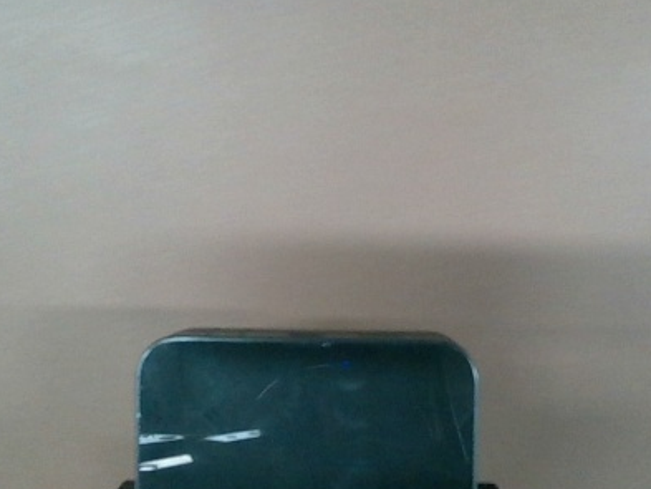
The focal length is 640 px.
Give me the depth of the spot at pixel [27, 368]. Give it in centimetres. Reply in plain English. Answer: In this image, the depth of the spot at pixel [27, 368] is roughly 20.9 centimetres.
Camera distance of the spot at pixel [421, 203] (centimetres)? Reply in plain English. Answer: Along the camera's viewing axis, the spot at pixel [421, 203] is 20.6 centimetres out.
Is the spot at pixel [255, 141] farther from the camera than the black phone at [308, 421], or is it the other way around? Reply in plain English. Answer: Comparing how far the spot at pixel [255, 141] and the black phone at [308, 421] are from the camera, the farther is the spot at pixel [255, 141].
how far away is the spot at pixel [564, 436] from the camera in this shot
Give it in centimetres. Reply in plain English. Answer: The picture puts the spot at pixel [564, 436] at a depth of 21.5 centimetres.
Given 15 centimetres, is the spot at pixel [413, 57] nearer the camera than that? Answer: no
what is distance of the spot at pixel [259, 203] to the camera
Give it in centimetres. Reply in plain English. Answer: Relative to the camera, the spot at pixel [259, 203] sits at a depth of 20.5 centimetres.
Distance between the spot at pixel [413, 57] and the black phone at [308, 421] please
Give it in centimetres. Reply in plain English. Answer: Taking depth into account, the spot at pixel [413, 57] and the black phone at [308, 421] are 11.8 centimetres apart.
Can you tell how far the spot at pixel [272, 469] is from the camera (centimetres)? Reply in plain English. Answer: The spot at pixel [272, 469] lies at roughly 14.2 centimetres from the camera.
